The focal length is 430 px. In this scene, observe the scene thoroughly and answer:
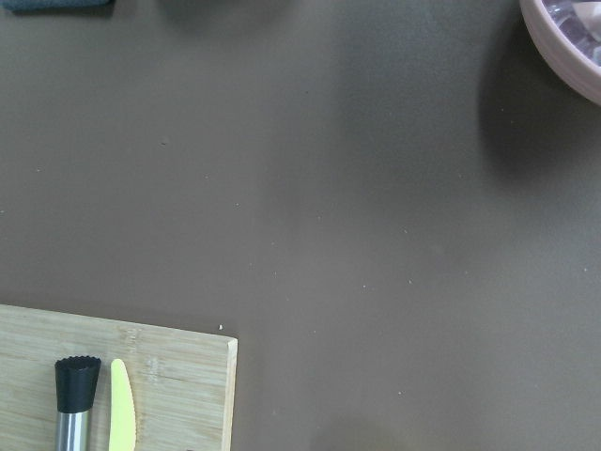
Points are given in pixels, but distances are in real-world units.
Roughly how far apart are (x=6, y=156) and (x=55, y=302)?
0.148 m

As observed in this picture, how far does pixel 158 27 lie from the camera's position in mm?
374

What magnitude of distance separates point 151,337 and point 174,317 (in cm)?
2.4

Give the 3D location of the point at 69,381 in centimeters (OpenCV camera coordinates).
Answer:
(-17.4, 11.8, 32.3)

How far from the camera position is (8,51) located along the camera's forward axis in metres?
0.413

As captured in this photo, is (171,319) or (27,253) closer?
(171,319)

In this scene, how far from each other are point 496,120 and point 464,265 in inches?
4.06

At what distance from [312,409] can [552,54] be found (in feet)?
0.904

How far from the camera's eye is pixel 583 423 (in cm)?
28.0

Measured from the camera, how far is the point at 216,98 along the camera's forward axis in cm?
35.7

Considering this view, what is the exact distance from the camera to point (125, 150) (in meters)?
0.376

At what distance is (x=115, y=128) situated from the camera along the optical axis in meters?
0.379

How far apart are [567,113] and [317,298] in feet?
0.705

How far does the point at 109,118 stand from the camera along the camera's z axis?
381mm

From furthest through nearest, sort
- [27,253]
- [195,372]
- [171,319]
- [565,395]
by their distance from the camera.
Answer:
[27,253]
[171,319]
[195,372]
[565,395]

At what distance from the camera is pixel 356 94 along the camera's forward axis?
32.8cm

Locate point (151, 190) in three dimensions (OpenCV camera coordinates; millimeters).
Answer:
(-127, -29, 367)

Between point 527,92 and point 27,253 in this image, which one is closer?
point 527,92

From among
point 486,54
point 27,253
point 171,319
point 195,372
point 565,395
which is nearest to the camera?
point 565,395

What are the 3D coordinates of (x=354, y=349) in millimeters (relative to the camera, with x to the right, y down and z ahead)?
(39, 92, 319)

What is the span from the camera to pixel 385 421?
0.310 m

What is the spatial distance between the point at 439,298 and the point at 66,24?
40.3cm

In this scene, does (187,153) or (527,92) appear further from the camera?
(187,153)
